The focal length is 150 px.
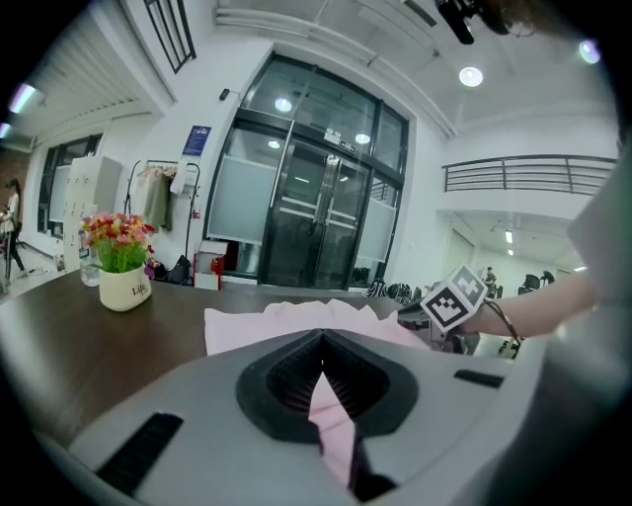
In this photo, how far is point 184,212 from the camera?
148.8 cm

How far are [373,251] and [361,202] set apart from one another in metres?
1.054

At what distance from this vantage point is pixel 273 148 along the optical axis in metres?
2.006

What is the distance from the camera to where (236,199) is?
1.993 meters

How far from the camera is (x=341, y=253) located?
8.935ft

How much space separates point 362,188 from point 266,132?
6.329ft

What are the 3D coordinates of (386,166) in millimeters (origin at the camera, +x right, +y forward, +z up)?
(1389, 2641, 1815)

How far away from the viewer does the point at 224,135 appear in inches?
62.97

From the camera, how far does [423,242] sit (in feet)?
10.126

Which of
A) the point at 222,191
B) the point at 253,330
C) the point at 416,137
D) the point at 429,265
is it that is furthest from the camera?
the point at 429,265

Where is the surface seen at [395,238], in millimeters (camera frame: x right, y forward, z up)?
(1647, 2987, 354)

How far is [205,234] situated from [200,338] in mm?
2302

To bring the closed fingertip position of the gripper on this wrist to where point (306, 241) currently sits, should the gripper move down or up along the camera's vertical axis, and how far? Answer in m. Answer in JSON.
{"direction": "up", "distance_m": 0.278}

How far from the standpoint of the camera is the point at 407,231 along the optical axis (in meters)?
2.834

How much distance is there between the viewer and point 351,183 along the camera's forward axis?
2514 mm

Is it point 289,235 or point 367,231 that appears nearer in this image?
point 289,235

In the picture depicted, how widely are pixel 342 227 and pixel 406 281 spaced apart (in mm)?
1971

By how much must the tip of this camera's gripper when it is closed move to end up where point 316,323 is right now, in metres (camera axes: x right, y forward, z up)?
(-0.013, 0.218, -0.105)

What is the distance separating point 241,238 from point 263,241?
353mm

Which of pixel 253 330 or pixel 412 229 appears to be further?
pixel 412 229

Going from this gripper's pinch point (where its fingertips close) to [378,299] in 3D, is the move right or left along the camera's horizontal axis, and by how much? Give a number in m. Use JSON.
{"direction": "right", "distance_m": 0.248}

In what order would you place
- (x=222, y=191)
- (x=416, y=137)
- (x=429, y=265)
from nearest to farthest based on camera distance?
1. (x=222, y=191)
2. (x=416, y=137)
3. (x=429, y=265)

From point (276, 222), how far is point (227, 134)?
1584mm

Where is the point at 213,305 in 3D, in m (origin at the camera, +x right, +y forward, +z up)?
(-0.249, 0.303, -0.121)

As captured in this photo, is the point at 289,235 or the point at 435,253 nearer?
the point at 289,235

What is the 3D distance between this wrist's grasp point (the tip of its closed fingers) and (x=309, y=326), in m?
0.226

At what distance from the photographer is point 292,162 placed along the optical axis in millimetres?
2116
